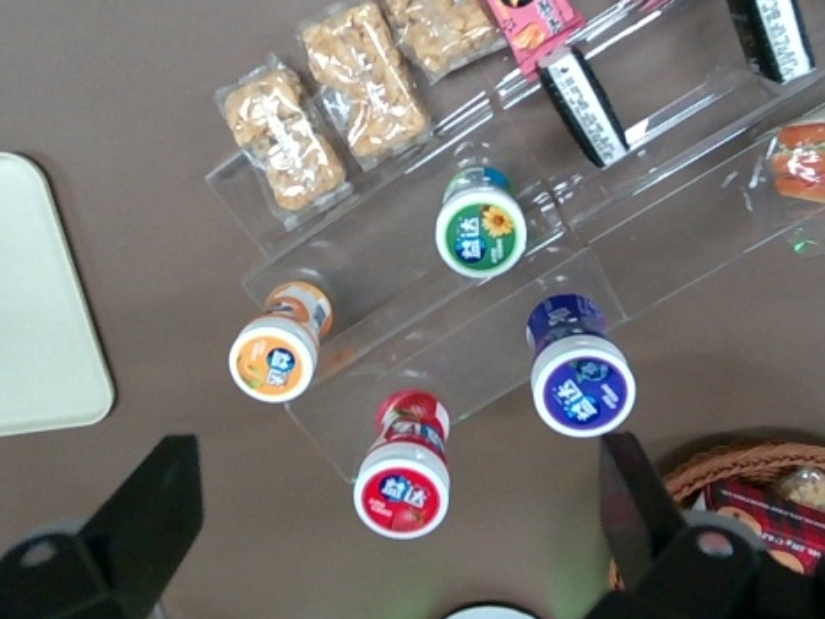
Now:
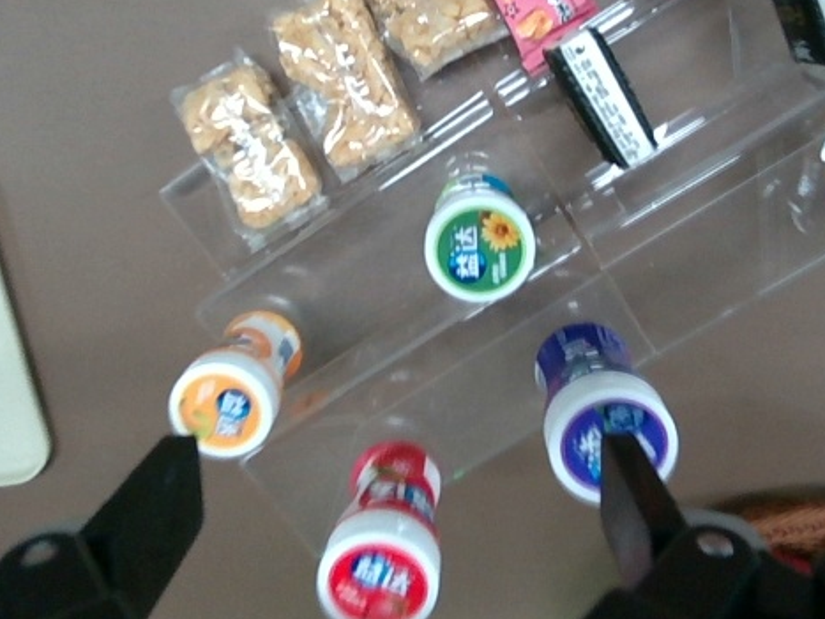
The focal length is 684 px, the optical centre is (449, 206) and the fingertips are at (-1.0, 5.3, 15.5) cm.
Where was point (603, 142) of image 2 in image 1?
[584, 145]
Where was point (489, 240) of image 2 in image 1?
[488, 228]
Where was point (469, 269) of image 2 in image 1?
[472, 252]
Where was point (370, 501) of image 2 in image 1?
[393, 436]
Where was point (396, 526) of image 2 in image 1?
[415, 455]
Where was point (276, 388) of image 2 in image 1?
[314, 346]
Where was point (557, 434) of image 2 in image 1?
[540, 383]
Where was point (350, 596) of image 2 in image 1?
[379, 508]
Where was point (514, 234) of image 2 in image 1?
[509, 223]
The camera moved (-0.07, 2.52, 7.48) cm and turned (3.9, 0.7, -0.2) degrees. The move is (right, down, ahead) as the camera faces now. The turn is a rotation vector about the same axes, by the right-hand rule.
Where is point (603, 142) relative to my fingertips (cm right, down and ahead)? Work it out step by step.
In image 1: (584, 145)
Lens distortion: small
With the camera's turn undone = (584, 145) rotated by (-3.9, -0.7, 0.2) degrees = (575, 192)
Parallax in y = 192 − 142 = 50 px
Pixels from centre = 192 − 206 = -14 px
Depth = (focal length × move down − pixels from centre × move ahead) / parallax = (684 × 2.52 − (-14) × 7.48) / 50 = (1723.68 − (-104.72)) / 50 = 1828.4 / 50 = 36.6 cm
Right of the camera = (x − centre x) × depth / focal length = (603 − 449) × 36.6 / 684 = 8.2 cm
Down from the camera = (y − centre y) × depth / focal length = (142 − 206) × 36.6 / 684 = -3.4 cm
From the fingertips = (right, down, depth) − fingertips = (8.2, -3.4, 36.6) − (-1.0, 5.3, 15.5) = (9.2, -8.7, 21.1) cm
Between the fingers? no
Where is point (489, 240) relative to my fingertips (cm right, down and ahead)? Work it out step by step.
In image 1: (488, 228)
Lens distortion: small
With the camera's turn undone = (488, 228) rotated by (-3.9, -0.7, 0.2) degrees = (480, 275)
Parallax in y = 275 − 240 = 35 px
Pixels from centre = 275 − 206 = 69 px
Depth = (focal length × move down − pixels from centre × move ahead) / parallax = (684 × 2.52 − 69 × 7.48) / 35 = (1723.68 − 516.12) / 35 = 1207.56 / 35 = 34.5 cm
Right of the camera = (x − centre x) × depth / focal length = (489 − 449) × 34.5 / 684 = 2.0 cm
Down from the camera = (y − centre y) × depth / focal length = (240 − 206) × 34.5 / 684 = 1.7 cm
From the fingertips = (right, down, depth) − fingertips = (2.0, 1.7, 34.5) − (-1.0, 5.3, 15.5) = (3.0, -3.6, 19.0) cm
Between the fingers? no
